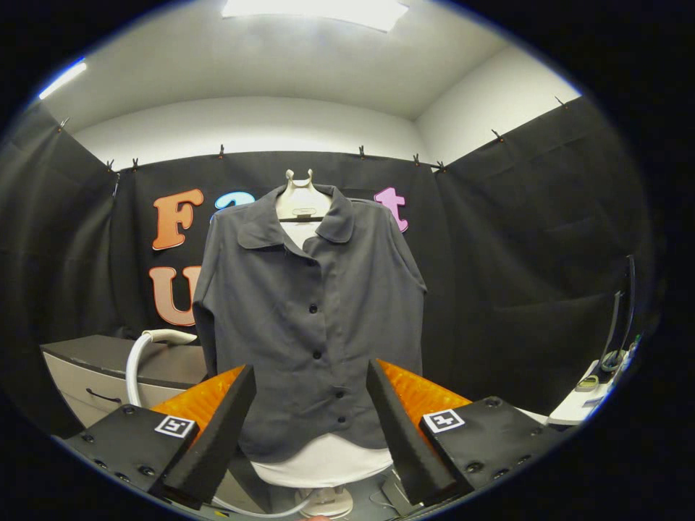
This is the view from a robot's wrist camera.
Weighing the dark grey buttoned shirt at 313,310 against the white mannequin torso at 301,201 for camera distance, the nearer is the dark grey buttoned shirt.
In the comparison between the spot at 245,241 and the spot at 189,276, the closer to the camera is the spot at 245,241.
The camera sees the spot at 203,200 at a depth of 41.7 inches.
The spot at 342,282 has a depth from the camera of 18.6 inches.
